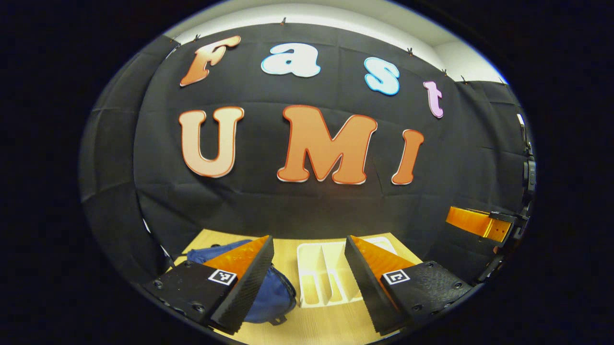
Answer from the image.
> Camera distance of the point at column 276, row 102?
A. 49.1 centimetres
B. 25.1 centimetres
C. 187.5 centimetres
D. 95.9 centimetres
A.
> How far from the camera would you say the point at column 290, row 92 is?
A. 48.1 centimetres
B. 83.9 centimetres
A.
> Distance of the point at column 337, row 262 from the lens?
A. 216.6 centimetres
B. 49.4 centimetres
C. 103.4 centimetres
B.
